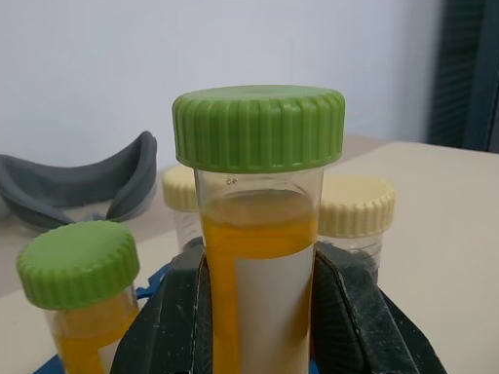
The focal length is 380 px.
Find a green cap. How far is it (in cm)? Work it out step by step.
Pixel: (80, 264)
Edge pixels: (23, 283), (135, 246)
Span in pixels = sqrt((135 - 23)^2 + (283 - 246)^2) = 118 px
Physical span: about 3.7 cm
Depth = focal length * physical span / span in pixels = 380 * 3.7 / 118 = 11.9 cm
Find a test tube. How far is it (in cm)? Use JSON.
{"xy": [259, 143], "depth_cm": 6.8}
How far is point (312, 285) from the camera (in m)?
0.089
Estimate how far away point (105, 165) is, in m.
0.501
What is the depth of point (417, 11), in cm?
90.6
